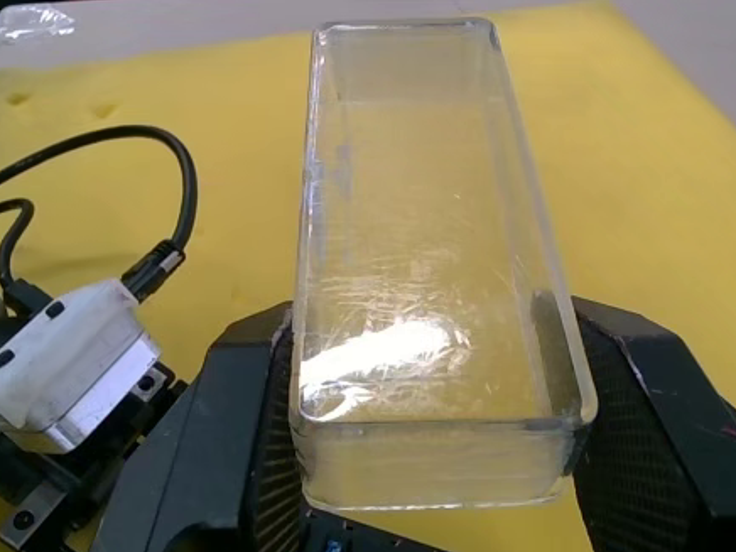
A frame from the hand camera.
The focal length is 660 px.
Taking the spot at pixel (728, 461) as the reference, the spot at pixel (71, 370) is farther away by 13.2 centimeters.
The spot at pixel (81, 427) is more remote from the camera than the spot at pixel (174, 412) by 12.9 centimeters.
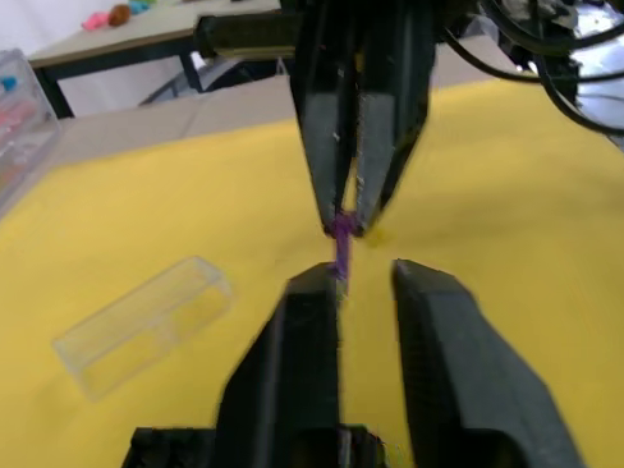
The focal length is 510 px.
Taking the spot at pixel (77, 402) as the reference, the spot at pixel (202, 117) is farther away by 37.1 centimeters.
The spot at pixel (379, 17) is more remote from the camera than the spot at pixel (417, 274) by 3.9 centimeters.
